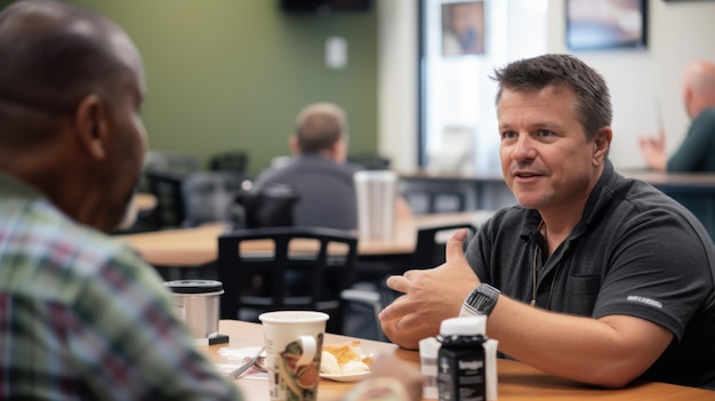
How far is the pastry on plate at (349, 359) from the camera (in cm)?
205.7
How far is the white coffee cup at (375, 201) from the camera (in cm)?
480.1
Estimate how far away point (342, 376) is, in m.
1.994
